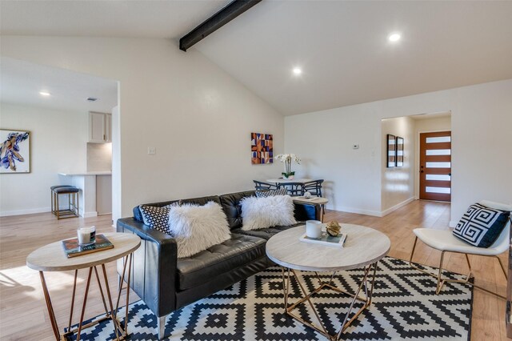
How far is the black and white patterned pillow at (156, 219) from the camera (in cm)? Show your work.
Edge pixels: (138, 207), (171, 207)
Actual size ≈ 26.8 cm
Size in the image = 171 - 138 = 33 px
Focal length ≈ 250 px
Depth = focal length × actual size / size in the image = 250 × 26.8 / 33 = 203.0 cm
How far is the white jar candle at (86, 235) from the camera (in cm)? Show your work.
Edge pixels: (86, 226), (86, 245)
Actual size ≈ 11.5 cm
Size in the image = 245 - 226 = 19 px
Depth = focal length × actual size / size in the image = 250 × 11.5 / 19 = 151.3 cm
